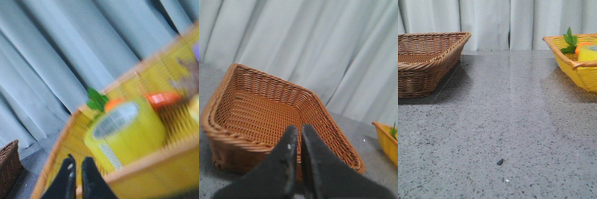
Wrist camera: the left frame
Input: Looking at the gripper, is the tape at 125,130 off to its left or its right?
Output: Should be right.
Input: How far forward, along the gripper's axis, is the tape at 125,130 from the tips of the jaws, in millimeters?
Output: I'd say 181 millimeters.
